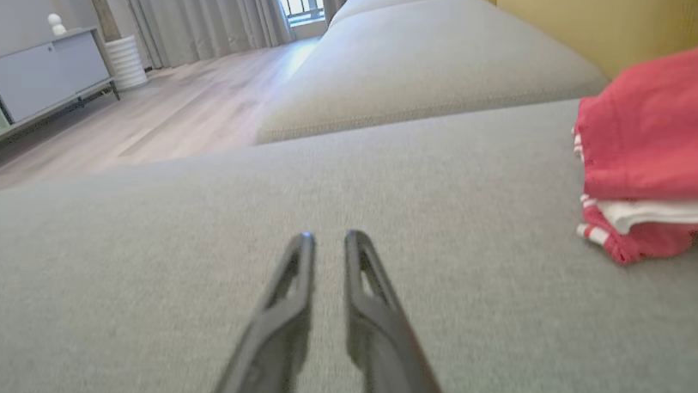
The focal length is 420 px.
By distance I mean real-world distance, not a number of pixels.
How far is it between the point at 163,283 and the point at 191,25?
3.957m

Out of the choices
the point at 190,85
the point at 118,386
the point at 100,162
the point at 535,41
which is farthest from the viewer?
the point at 190,85

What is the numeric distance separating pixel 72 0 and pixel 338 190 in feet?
11.694

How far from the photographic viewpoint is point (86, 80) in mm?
2583

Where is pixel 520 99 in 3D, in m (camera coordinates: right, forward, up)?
(0.233, 0.594, 0.132)

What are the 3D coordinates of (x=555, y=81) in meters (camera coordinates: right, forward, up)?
(0.282, 0.600, 0.158)

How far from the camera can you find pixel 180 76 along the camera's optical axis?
326.3 centimetres

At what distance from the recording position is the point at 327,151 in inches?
15.99

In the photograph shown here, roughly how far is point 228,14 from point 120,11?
0.864 metres

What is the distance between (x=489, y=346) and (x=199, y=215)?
0.767 feet

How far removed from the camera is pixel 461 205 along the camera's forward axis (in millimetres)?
279

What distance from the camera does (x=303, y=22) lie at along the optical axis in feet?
11.940

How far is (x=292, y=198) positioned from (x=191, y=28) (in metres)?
3.904

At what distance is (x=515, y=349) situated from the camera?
0.187 metres

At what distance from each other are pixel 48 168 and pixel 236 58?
193.6 cm

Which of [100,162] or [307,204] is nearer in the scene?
[307,204]

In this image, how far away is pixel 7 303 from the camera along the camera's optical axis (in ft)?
0.907

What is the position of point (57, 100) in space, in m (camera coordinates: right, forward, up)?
(-1.688, 2.344, 0.558)

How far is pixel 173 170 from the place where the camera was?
17.45 inches

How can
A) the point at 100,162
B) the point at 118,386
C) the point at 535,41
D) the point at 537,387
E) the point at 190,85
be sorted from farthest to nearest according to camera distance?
the point at 190,85 → the point at 100,162 → the point at 535,41 → the point at 118,386 → the point at 537,387

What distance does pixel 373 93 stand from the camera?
654mm

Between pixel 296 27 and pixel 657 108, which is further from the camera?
pixel 296 27

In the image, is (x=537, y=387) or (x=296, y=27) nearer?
(x=537, y=387)
